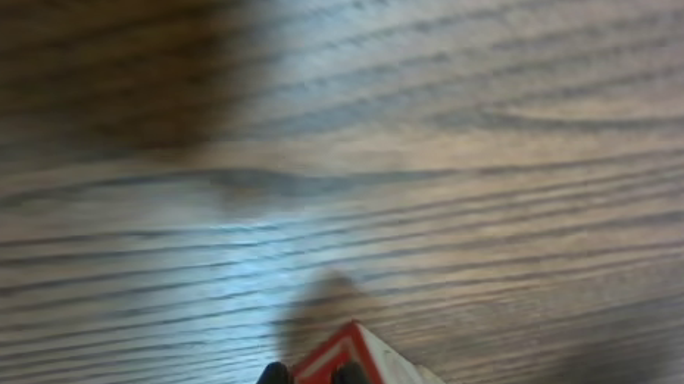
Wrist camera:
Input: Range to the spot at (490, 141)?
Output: 12.3 centimeters
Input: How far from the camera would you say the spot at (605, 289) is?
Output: 15.8 centimeters
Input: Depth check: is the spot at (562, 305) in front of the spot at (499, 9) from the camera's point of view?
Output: No
